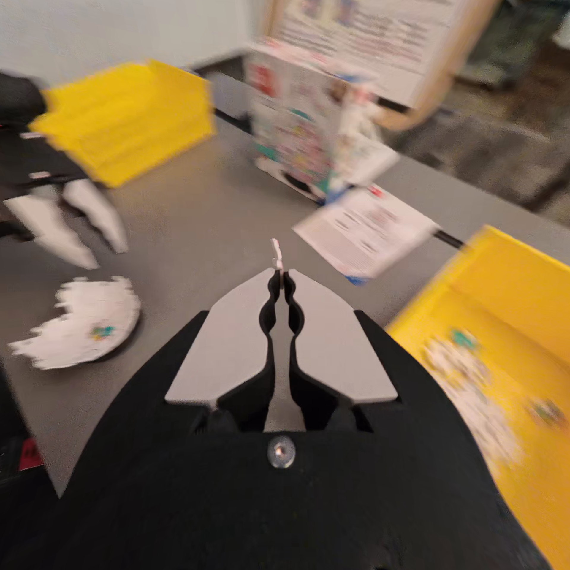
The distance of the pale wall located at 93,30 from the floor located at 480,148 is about 321.9 centimetres.
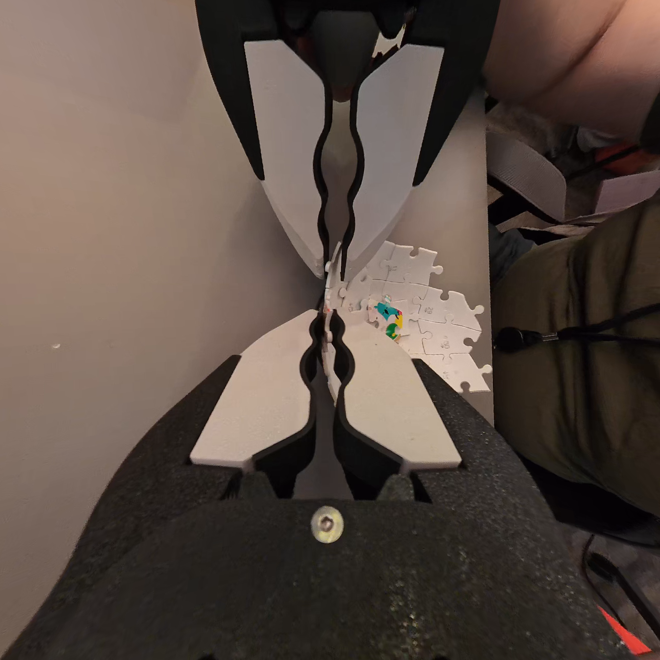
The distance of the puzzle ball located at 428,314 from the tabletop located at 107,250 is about 19.1 centimetres.
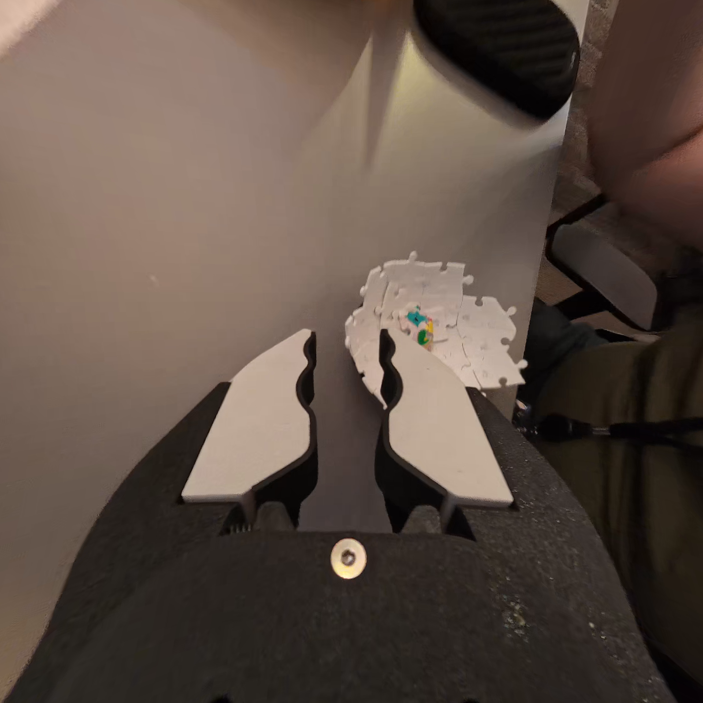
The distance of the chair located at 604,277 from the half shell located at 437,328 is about 42.4 centimetres.
